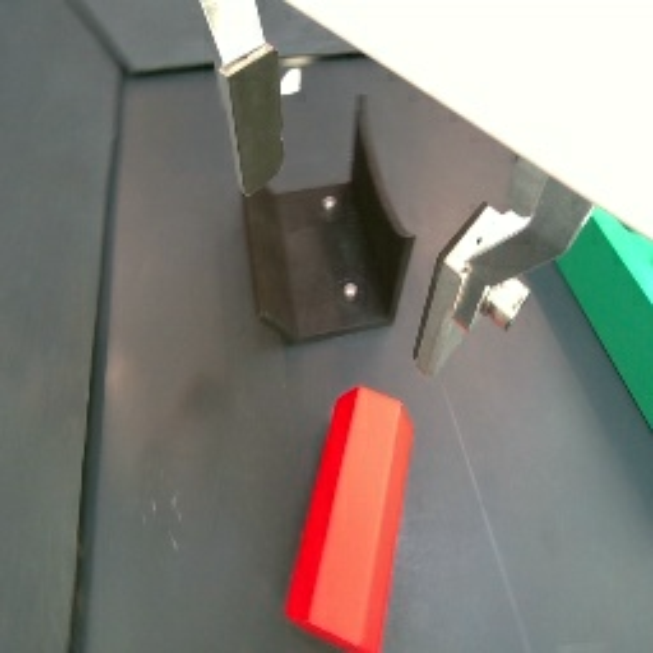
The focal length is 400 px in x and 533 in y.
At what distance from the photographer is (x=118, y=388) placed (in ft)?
0.925

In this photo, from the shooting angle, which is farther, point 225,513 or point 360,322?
point 360,322

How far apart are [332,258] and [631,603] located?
0.260 metres

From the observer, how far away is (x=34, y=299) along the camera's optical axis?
26.6 cm

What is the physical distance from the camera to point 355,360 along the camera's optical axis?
0.983 ft

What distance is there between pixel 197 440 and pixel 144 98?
1.012ft

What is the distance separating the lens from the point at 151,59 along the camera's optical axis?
436 millimetres

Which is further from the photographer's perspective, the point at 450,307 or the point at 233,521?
the point at 233,521

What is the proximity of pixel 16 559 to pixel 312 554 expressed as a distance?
6.08 inches

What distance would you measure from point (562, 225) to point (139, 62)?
1.553 ft

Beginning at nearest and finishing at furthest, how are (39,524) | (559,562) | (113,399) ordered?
(39,524)
(559,562)
(113,399)

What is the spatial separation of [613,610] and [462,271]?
0.754ft

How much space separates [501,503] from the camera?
0.848ft

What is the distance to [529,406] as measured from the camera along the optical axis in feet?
0.949

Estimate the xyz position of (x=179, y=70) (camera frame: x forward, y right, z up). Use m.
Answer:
(0.449, -0.158, 0.219)

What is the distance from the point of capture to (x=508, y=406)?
28.8 centimetres

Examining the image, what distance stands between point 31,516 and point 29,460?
0.080 ft

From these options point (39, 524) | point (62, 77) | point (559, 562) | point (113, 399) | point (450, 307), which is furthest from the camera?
point (62, 77)

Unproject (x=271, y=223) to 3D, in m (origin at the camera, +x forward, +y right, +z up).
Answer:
(0.333, -0.040, 0.065)

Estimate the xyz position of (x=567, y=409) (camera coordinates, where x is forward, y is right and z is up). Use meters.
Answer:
(0.289, 0.182, -0.046)

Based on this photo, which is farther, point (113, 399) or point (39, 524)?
point (113, 399)

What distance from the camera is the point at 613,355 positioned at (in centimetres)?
30.6

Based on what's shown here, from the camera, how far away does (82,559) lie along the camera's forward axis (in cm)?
23.5
